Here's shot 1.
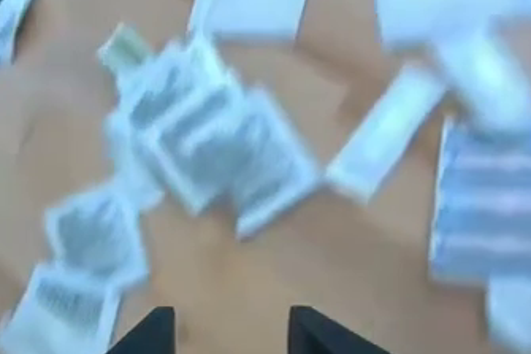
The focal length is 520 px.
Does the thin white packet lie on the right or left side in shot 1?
right

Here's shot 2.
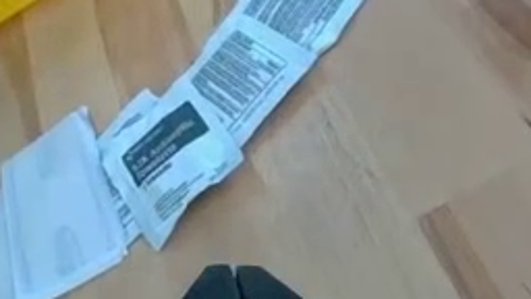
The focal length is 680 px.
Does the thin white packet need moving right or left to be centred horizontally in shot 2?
right

